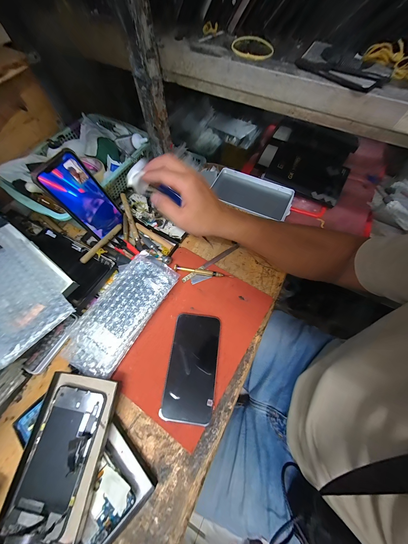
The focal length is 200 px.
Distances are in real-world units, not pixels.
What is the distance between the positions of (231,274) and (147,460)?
0.294 m

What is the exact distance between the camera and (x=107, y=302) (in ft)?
1.033

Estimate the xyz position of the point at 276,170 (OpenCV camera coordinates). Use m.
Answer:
(0.162, -0.230, 0.447)

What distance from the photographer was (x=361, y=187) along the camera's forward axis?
455 millimetres

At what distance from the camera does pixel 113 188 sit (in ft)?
1.324

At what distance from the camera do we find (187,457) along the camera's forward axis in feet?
0.862

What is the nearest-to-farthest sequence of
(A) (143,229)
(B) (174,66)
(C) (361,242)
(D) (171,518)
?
(D) (171,518) < (B) (174,66) < (C) (361,242) < (A) (143,229)

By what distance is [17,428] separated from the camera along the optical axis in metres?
0.268

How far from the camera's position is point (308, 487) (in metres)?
0.300

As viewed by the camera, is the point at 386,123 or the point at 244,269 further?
the point at 244,269

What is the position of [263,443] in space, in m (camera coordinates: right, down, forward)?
(0.117, 0.338, 0.390)

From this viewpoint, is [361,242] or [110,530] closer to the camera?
[110,530]

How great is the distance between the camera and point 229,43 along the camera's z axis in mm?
252

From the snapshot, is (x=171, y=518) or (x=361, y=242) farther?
(x=361, y=242)

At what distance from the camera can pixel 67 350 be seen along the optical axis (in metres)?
0.306

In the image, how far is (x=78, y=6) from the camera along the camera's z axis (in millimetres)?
279

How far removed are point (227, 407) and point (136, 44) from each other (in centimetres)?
48.3

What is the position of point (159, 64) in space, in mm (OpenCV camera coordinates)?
(-61, -282, 270)

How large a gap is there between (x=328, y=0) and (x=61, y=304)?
466mm

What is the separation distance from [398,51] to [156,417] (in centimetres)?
50.3

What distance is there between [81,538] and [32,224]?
48.5 cm

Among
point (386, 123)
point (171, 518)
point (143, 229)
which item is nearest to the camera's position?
point (386, 123)

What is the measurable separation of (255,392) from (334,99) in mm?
505
